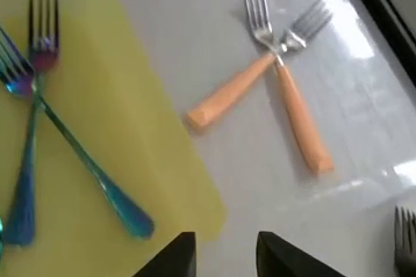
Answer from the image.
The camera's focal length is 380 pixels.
fingertip approach offset of the dark fork @ (409, 257) ... 18.0 centimeters
the dark fork @ (409, 257) lateral displacement from the jaws ... 16.5 centimeters to the right
Aim at the dark fork @ (409, 257) image vertical direction ... down
